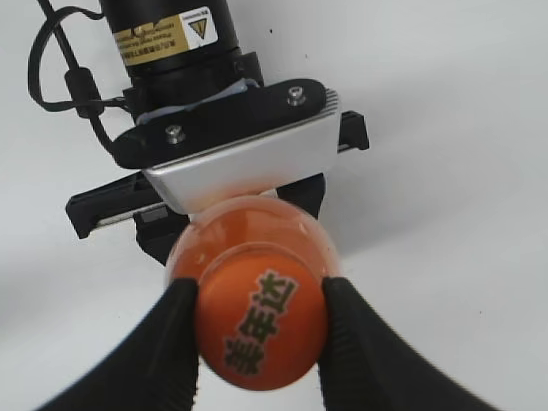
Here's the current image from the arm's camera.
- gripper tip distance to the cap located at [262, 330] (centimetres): 1.7
